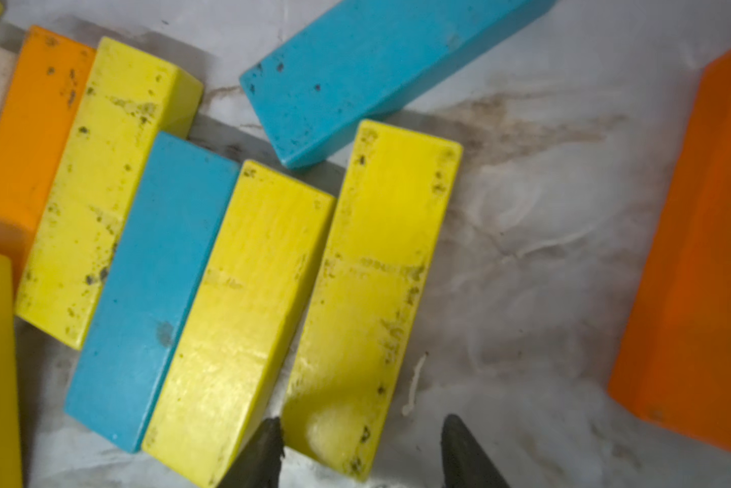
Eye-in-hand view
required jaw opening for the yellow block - 2.9 cm.
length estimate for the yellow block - 9.0 cm.
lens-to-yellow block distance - 9.5 cm.
